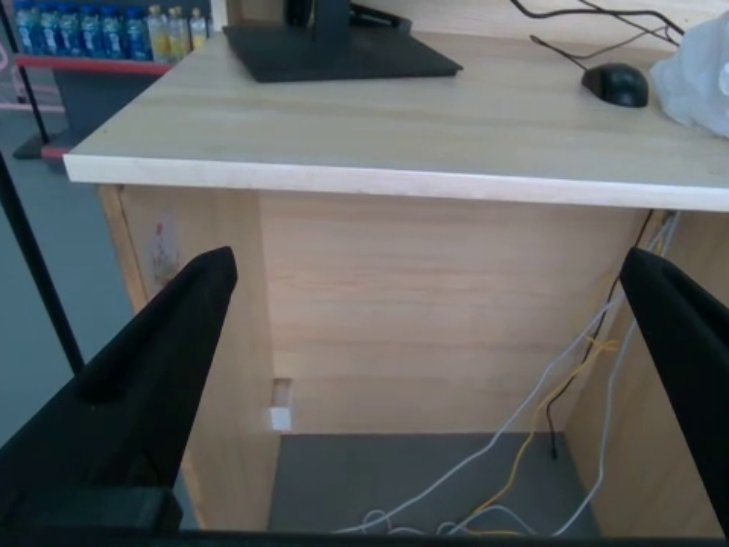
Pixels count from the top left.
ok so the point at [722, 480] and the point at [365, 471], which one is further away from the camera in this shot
the point at [365, 471]
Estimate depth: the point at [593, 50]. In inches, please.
27.6in
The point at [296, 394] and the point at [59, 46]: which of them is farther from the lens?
the point at [59, 46]
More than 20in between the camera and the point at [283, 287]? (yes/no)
yes
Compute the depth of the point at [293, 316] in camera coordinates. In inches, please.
40.5in
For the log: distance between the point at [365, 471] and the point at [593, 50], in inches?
38.9in
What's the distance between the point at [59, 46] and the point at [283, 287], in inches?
52.0in
